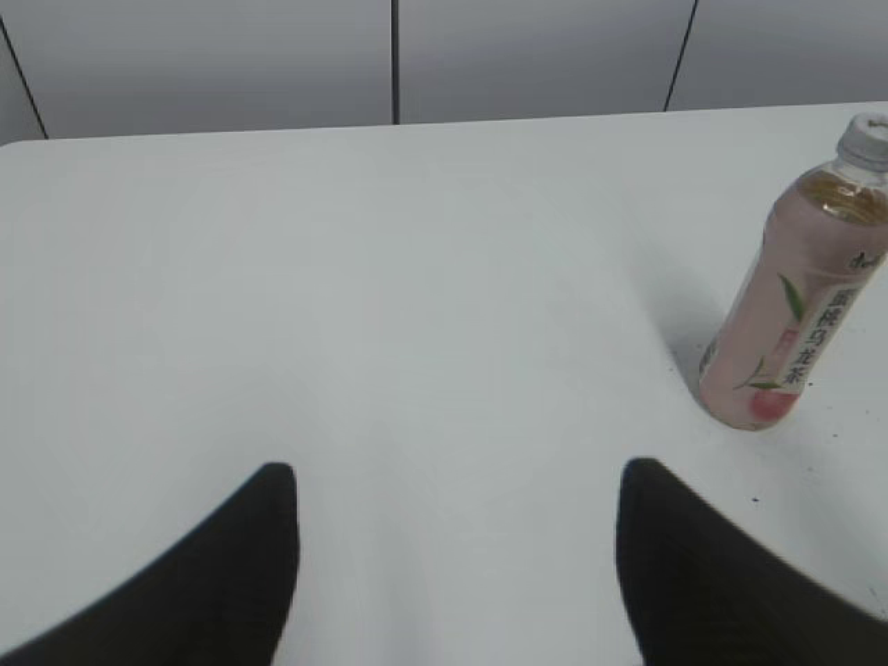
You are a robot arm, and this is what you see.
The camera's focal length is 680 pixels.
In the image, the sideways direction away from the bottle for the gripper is left.
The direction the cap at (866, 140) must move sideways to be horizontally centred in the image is left.
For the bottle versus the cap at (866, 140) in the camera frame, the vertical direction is down.
